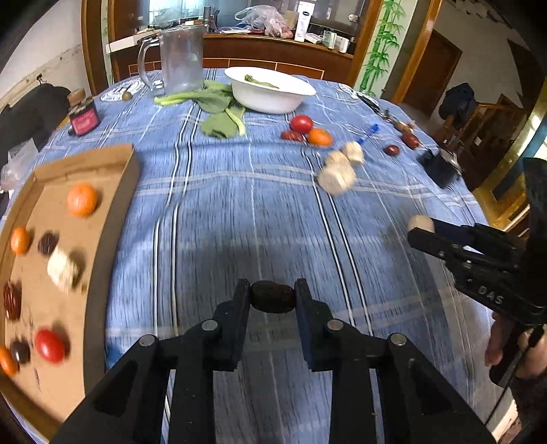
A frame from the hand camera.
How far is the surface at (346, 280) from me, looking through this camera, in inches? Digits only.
6.7
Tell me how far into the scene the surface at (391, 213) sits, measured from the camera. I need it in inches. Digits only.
8.9
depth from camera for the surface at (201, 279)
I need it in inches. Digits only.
6.0
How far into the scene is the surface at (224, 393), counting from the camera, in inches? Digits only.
4.3
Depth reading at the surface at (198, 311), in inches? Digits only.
5.4
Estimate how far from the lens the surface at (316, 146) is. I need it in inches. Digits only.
10.2
